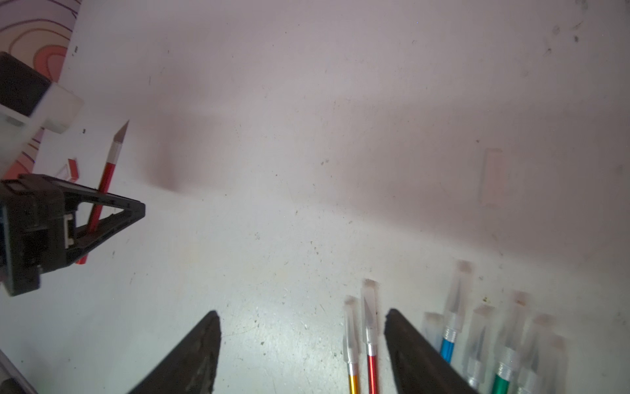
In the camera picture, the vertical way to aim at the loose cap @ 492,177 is up.
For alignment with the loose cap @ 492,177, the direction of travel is right.
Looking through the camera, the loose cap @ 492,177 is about 0.180 meters away.
